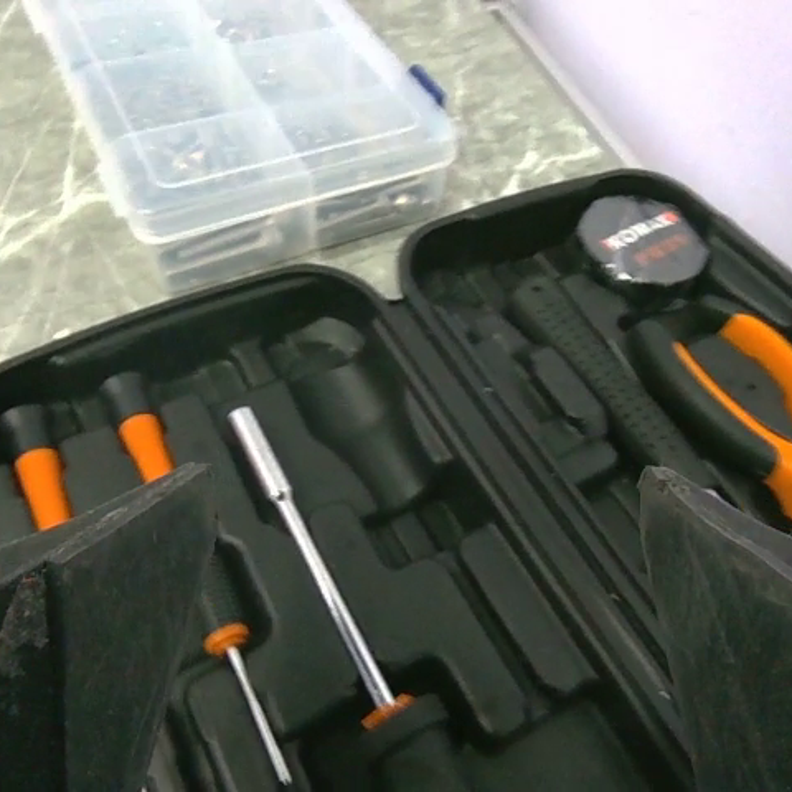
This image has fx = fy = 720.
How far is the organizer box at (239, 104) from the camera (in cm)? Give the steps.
True span ~ 13.4 cm
Edge pixels: (95, 149), (397, 57)
Span in pixels = sqrt((397 - 95)**2 + (149 - 57)**2) = 316 px
Distance from the camera = focal length * true span / span in pixels = 720 * 13.4 / 316 = 30.5 cm
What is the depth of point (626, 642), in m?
0.190
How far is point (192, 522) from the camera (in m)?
0.134
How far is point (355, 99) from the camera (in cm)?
30.5
